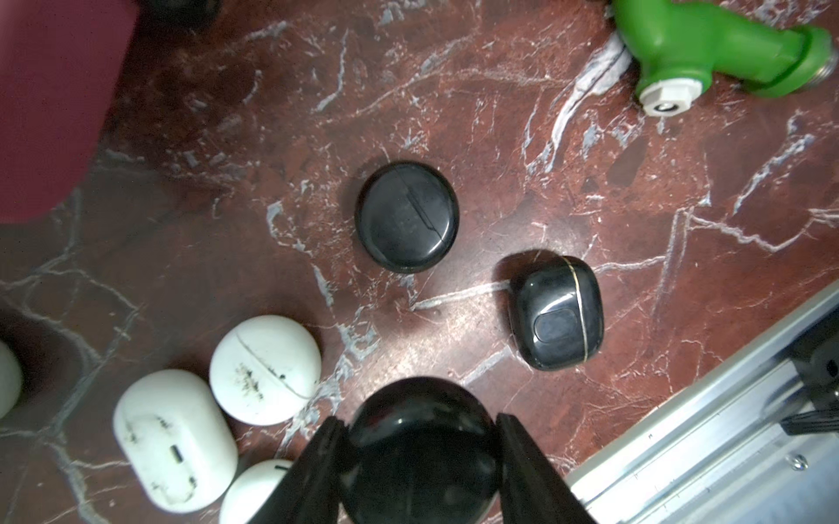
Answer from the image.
3 in of clearance, enough for the round black case at [407, 216]?
[1] No [2] Yes
2
Can you tell how far the round black case at [407, 216] is from the camera?
[1] 5.1 in [2] 2.8 in [3] 9.4 in [4] 1.5 in
1
Tell me how far it is between the round black case at [407, 216] and the glossy black earphone case at [420, 459].
[1] 5.3 in [2] 1.4 in [3] 2.2 in [4] 3.4 in
4
I need to know which is nearer the camera, the aluminium rail or the glossy black earphone case at [420, 459].
[1] the aluminium rail [2] the glossy black earphone case
2
Using depth, how far is the aluminium rail at [727, 431] from the squarish black case at [556, 314]?
[1] 6.2 in [2] 3.6 in
1
